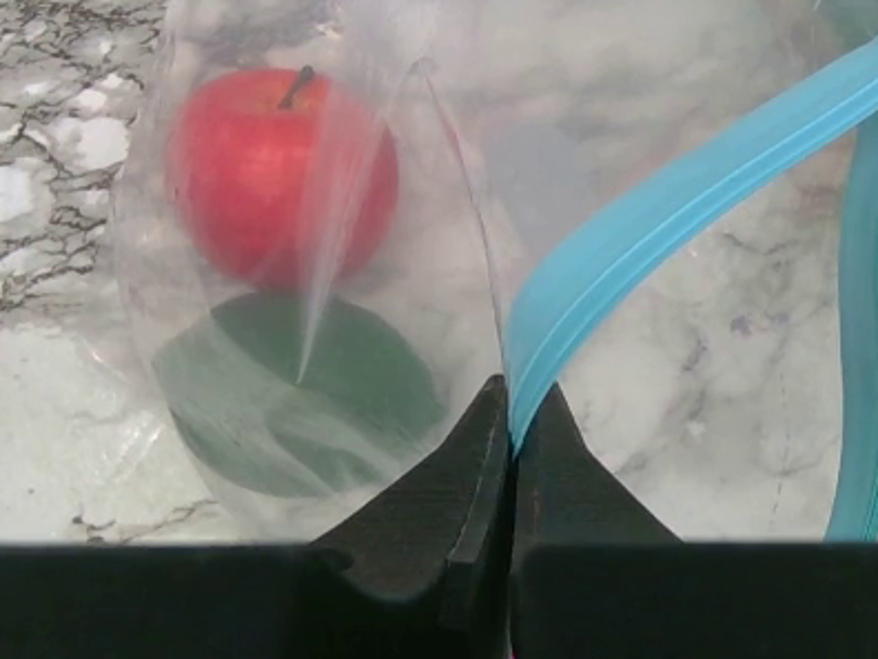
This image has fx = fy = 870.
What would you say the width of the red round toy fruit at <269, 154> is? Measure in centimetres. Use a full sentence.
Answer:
The real-world width of the red round toy fruit at <269, 154> is close to 7.9 cm.
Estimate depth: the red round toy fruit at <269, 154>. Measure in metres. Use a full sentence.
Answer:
The depth of the red round toy fruit at <269, 154> is 0.292 m.
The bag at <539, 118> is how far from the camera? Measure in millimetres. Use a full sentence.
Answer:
Relative to the camera, the bag at <539, 118> sits at a depth of 357 mm.
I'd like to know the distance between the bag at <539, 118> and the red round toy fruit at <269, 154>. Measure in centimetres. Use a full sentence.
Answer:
Taking depth into account, the bag at <539, 118> and the red round toy fruit at <269, 154> are 11.3 cm apart.
